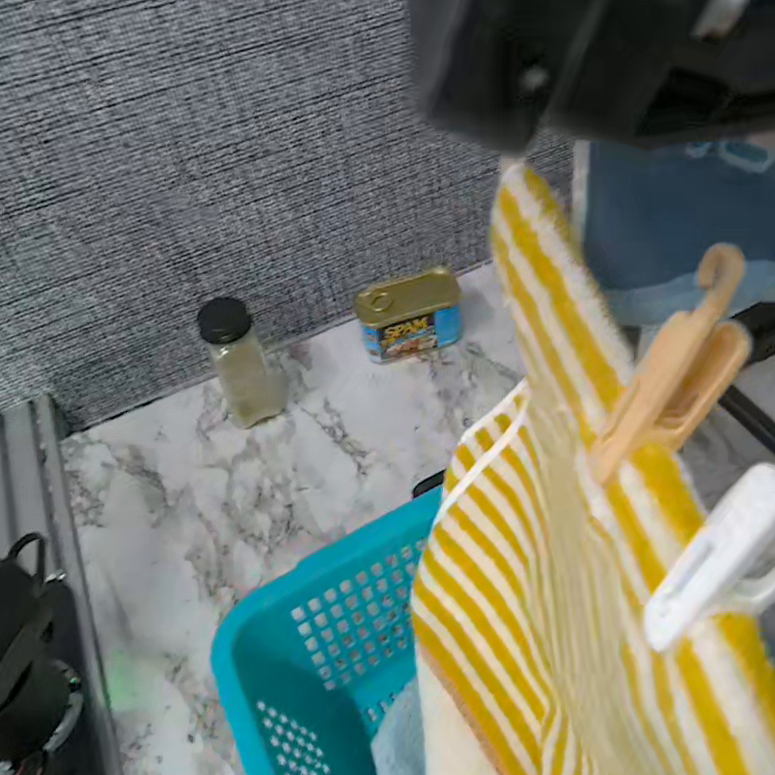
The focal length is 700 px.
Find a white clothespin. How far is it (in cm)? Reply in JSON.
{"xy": [744, 536], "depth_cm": 14.3}
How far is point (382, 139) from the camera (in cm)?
69.4
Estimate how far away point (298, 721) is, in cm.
41.9
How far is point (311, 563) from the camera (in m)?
0.418
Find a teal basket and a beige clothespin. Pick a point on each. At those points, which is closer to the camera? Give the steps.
Teal basket: at (314, 644), depth ≈ 43.8 cm
Beige clothespin: at (695, 359), depth ≈ 18.7 cm
Depths: 18.7 < 43.8
Closer: beige clothespin
